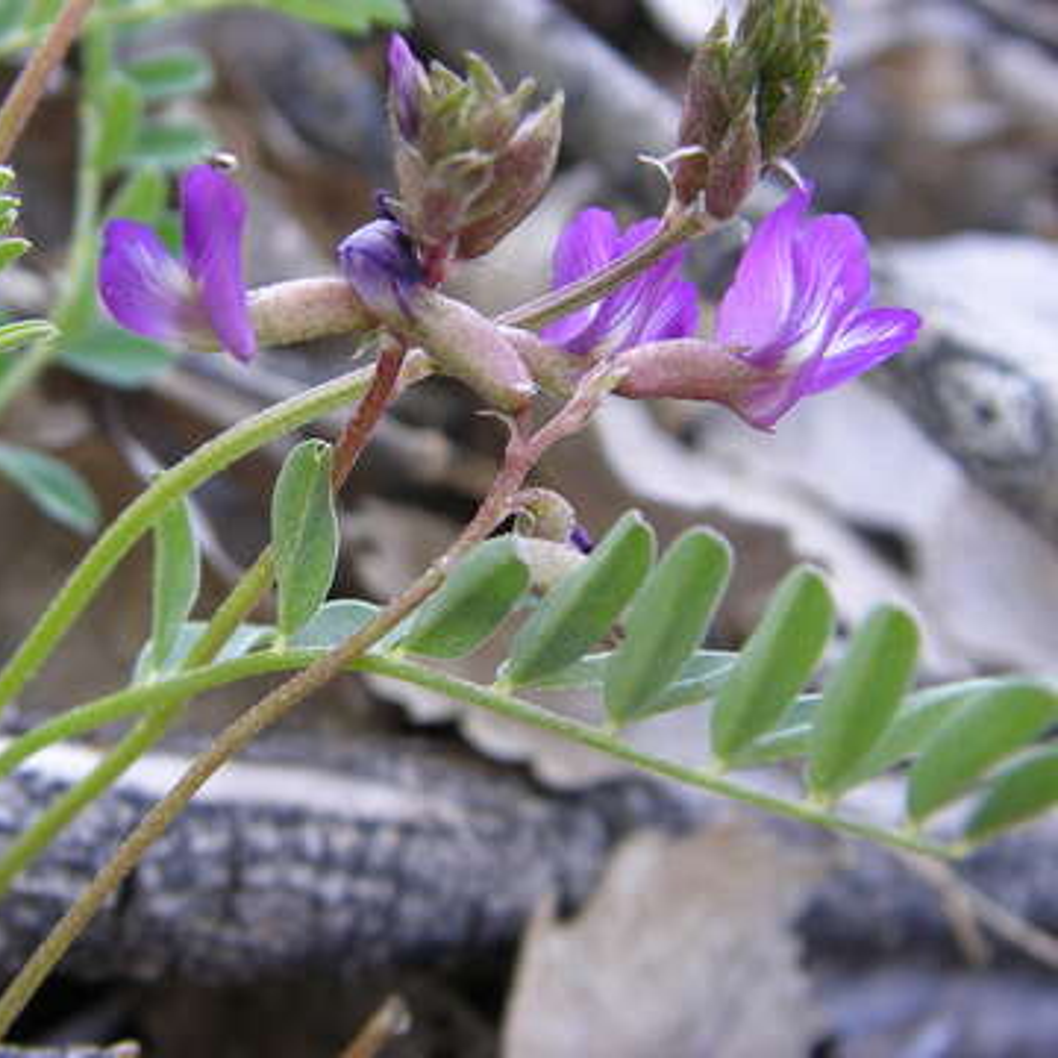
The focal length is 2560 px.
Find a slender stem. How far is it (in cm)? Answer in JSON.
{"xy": [124, 706], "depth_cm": 13.0}
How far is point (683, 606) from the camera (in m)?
0.12
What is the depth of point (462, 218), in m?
0.11
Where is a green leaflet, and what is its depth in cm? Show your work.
Pixel: (668, 621)
Edge pixels: (615, 721), (715, 533)
Size in pixels = √((715 - 615)² + (721 - 533)²) = 213 px
Real size ≈ 1.0 cm
Depth = focal length · real size / size in pixels = 2560 · 1.0 / 213 = 12.0 cm
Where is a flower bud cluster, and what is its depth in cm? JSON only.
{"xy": [465, 157], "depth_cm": 11.1}
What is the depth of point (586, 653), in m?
0.13
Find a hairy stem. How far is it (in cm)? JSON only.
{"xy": [124, 545], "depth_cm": 12.7}
